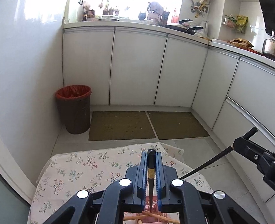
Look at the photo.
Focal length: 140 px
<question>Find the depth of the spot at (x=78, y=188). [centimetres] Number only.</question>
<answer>34.3</answer>
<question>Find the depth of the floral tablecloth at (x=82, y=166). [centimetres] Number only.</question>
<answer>41.0</answer>
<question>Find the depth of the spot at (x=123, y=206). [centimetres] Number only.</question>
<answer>6.3</answer>
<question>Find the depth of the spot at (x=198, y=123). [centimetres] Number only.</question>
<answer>120.0</answer>
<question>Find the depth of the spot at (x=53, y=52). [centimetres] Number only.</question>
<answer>70.4</answer>
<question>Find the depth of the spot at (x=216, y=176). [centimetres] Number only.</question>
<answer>68.7</answer>
